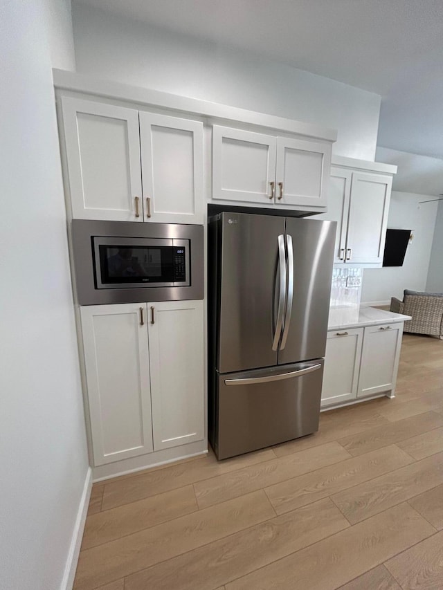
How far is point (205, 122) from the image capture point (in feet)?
5.07

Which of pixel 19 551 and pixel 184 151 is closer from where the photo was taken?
pixel 19 551

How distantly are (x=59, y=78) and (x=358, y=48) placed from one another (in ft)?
7.26

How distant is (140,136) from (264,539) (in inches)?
91.0

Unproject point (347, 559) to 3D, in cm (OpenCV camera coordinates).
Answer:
(64, 134, 125)

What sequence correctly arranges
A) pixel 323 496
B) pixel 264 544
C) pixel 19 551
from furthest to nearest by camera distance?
pixel 323 496, pixel 264 544, pixel 19 551

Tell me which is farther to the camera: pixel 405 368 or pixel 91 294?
pixel 405 368

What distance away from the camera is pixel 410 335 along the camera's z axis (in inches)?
188

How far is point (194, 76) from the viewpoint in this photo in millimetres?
1974

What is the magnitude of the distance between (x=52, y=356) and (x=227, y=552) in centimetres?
132

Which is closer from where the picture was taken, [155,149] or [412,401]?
[155,149]

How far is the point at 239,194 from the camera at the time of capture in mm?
1663

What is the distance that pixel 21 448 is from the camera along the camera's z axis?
75 cm

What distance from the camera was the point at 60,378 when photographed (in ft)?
3.76

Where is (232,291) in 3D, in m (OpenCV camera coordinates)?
(0.07, -0.02, 1.62)

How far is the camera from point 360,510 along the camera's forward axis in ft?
4.93

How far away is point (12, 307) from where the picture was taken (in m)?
0.74

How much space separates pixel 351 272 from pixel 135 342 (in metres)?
2.44

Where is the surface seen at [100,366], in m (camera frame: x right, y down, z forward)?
(-0.74, 0.44, 1.52)

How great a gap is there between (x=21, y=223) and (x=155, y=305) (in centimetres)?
85

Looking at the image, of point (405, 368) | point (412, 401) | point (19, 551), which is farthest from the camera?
point (405, 368)

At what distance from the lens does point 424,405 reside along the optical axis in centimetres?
256

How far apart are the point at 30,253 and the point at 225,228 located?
99 centimetres
